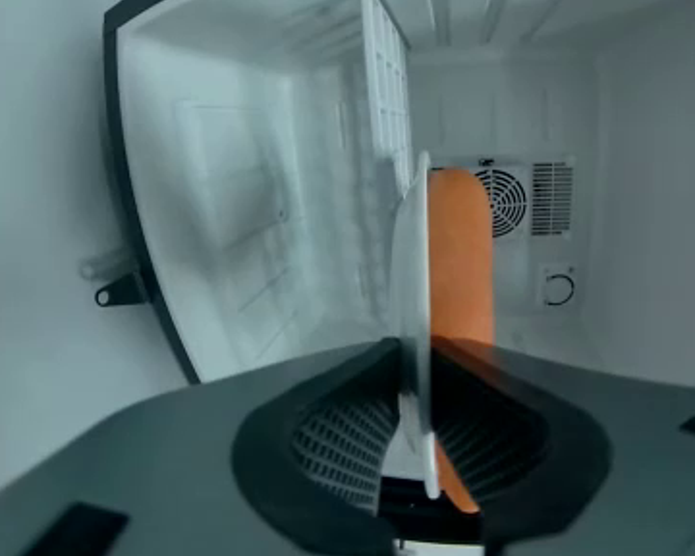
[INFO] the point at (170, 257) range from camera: 23 cm
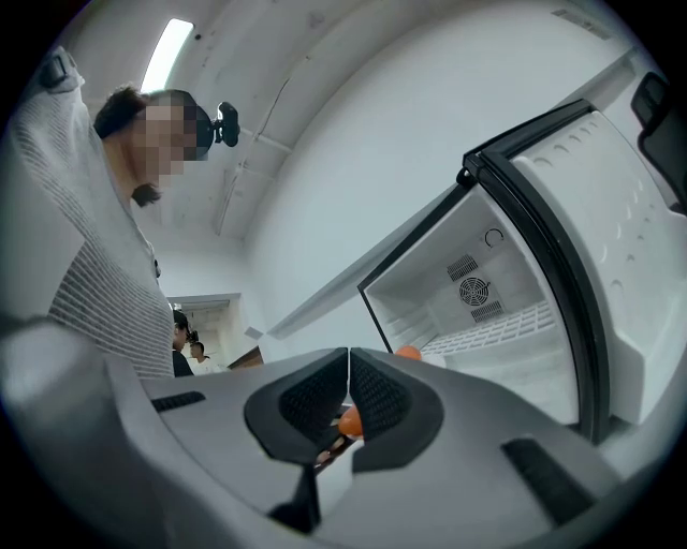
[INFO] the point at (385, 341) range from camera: 43 cm
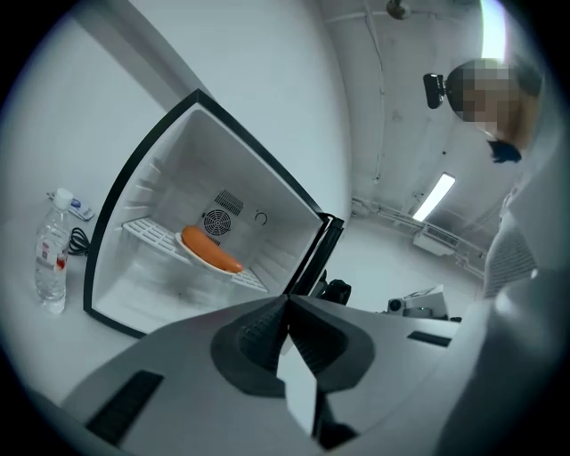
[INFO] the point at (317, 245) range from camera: 34 cm
